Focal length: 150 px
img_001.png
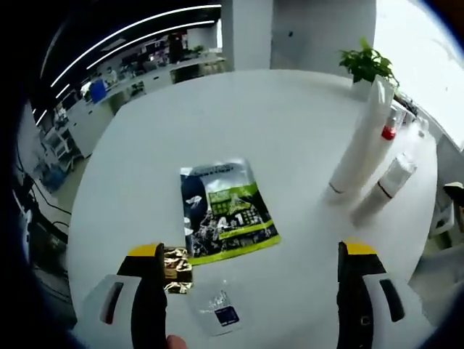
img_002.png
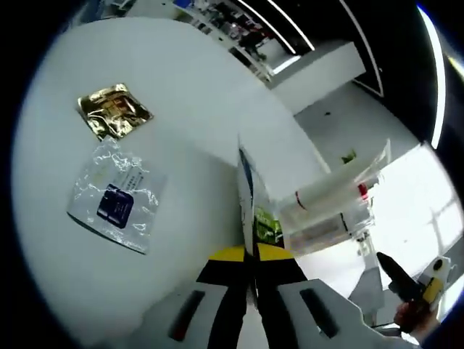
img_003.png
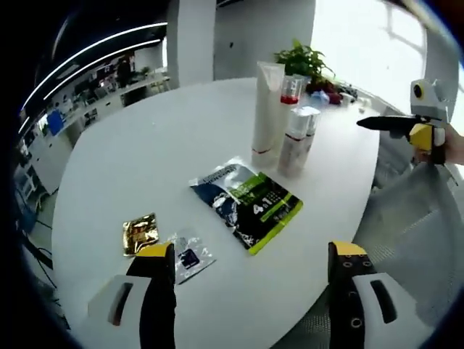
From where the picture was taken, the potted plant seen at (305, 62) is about 68.6 centimeters away.
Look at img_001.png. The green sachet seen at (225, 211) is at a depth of 20.5 centimeters.
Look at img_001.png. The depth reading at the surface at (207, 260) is 16.2 centimeters.
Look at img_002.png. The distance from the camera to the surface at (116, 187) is 7.4 centimeters.
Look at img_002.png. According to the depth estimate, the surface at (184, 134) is 14.9 centimeters from the camera.
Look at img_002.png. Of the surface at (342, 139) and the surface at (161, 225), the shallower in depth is the surface at (161, 225).
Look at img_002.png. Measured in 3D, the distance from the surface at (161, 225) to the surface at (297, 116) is 364.3 centimeters.
